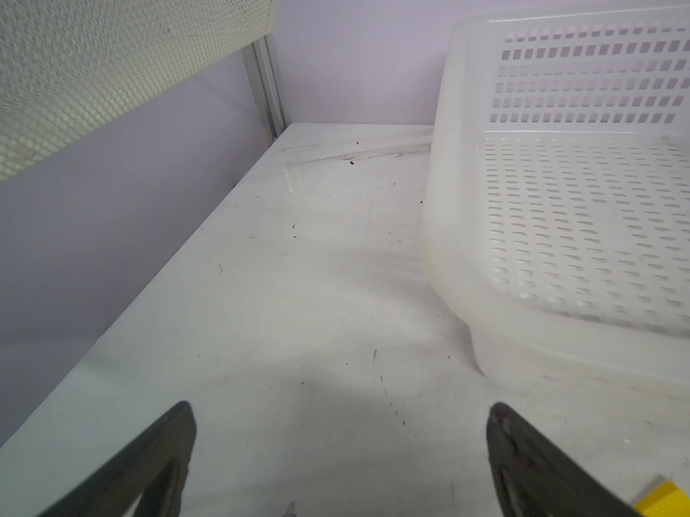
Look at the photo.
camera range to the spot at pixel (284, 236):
26.9 centimetres.
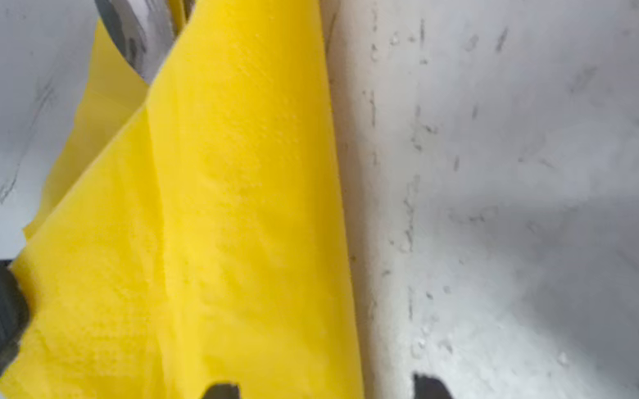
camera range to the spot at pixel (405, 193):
12.4 centimetres.
